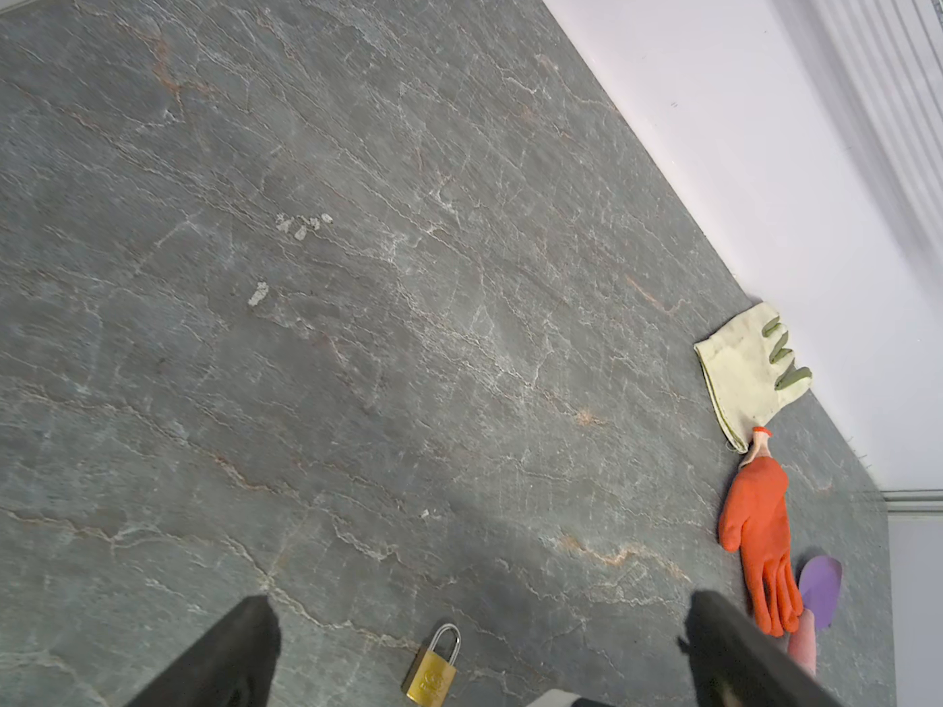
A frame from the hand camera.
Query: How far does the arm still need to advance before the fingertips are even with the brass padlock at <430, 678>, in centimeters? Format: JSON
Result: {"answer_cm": 10}
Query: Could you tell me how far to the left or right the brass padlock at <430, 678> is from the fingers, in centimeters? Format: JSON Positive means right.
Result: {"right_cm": -2}
